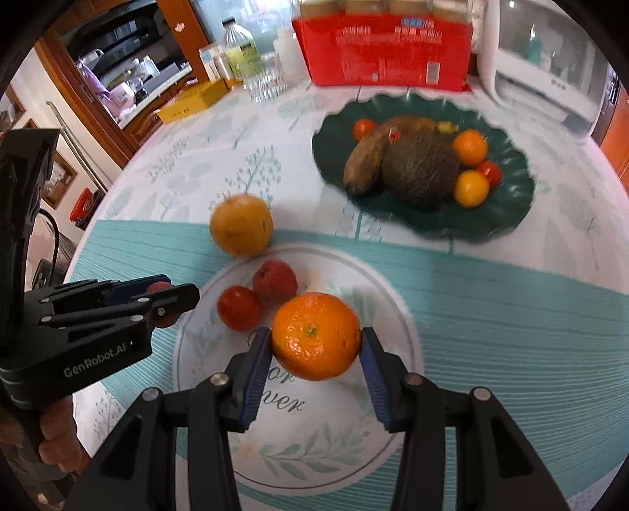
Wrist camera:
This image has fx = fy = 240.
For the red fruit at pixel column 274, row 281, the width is 3.2 cm.
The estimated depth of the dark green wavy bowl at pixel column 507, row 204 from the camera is 16.0 cm.
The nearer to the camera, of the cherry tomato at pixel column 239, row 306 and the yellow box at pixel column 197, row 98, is the cherry tomato.
